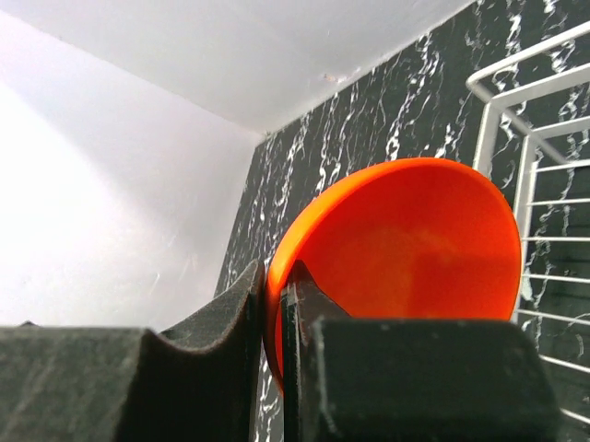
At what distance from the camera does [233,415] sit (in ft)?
0.228

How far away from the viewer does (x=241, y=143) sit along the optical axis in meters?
1.003

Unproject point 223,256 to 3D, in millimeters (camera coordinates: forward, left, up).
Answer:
(967, 192, -85)

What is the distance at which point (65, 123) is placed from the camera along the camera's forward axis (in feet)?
2.642

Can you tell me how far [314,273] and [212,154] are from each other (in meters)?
0.855

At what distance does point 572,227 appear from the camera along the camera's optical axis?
27.6cm

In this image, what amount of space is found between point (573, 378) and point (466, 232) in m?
0.165

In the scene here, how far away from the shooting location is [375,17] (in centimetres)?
53.1

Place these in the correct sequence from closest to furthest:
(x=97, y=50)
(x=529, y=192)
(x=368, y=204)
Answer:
(x=368, y=204) → (x=529, y=192) → (x=97, y=50)

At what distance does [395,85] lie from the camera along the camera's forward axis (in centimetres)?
54.2

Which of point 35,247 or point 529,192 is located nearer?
point 529,192

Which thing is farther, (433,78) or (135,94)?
(135,94)

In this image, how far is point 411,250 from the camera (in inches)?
7.19

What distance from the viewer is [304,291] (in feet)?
0.338

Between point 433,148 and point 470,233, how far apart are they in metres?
0.291

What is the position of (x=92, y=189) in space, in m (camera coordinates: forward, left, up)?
(0.828, 0.467, 0.081)

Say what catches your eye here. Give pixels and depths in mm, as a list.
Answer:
- red bowl [415, 249]: 183 mm

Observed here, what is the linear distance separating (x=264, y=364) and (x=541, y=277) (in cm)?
44.6
